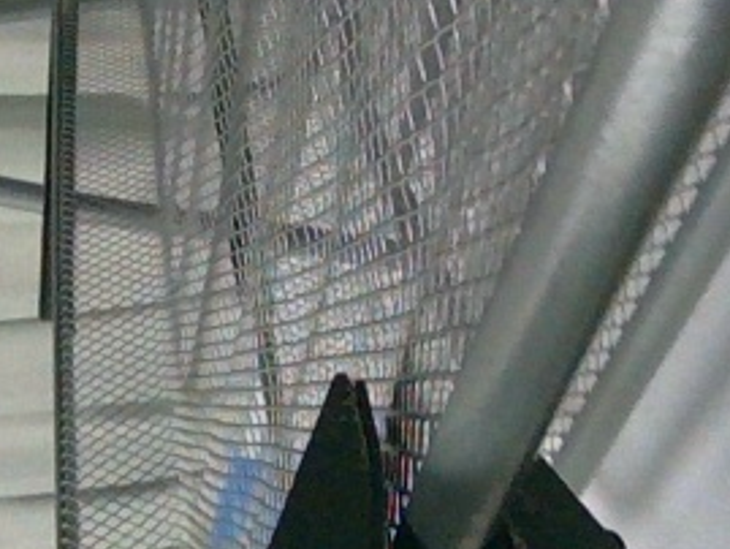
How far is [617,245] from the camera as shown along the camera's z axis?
0.073m

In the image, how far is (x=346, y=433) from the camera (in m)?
0.084

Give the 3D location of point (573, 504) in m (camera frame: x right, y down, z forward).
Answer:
(0.015, 0.016, 0.080)

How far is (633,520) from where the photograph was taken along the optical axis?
0.771 feet

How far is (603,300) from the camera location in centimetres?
7.5

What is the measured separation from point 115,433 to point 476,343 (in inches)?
8.54

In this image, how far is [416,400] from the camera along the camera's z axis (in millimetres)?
90

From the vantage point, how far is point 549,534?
7.8 centimetres

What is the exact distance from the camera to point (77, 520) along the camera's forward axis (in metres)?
0.259

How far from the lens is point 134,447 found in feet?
0.907

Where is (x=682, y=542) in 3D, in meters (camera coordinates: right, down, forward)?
(0.060, 0.051, 0.219)

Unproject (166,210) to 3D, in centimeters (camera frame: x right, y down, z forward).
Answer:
(-6.1, -2.0, 33.0)

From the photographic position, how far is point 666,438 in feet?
0.721
